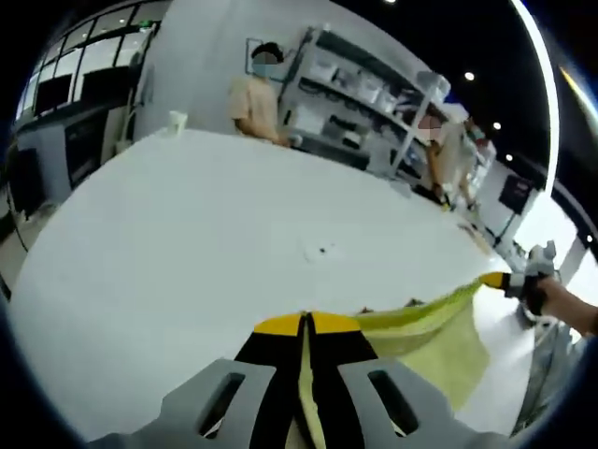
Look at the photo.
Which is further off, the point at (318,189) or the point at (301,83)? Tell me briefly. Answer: Looks like the point at (301,83).
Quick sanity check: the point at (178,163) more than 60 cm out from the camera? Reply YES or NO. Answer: NO
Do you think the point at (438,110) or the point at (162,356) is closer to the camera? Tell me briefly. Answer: Should be the point at (162,356).
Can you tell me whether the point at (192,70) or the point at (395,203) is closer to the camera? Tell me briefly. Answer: Should be the point at (395,203).
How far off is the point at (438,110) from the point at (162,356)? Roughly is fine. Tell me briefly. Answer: approx 312 cm
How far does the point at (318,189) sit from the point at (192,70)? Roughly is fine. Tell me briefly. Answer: roughly 210 cm
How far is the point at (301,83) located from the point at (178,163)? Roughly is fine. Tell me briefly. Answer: Roughly 224 cm in a straight line.
